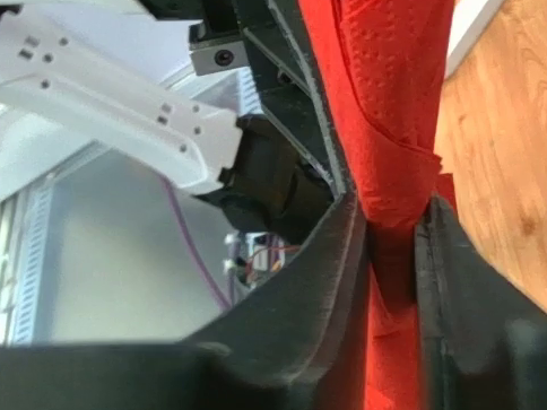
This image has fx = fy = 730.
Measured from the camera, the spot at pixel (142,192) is 93.0 cm away.
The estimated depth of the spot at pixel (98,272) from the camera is 92.2 cm.
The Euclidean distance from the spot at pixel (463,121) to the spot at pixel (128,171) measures 48.1 cm.
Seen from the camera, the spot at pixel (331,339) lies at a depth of 8.2 cm.
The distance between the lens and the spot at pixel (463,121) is 65.0 cm.
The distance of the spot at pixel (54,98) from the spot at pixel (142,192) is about 40.6 cm.
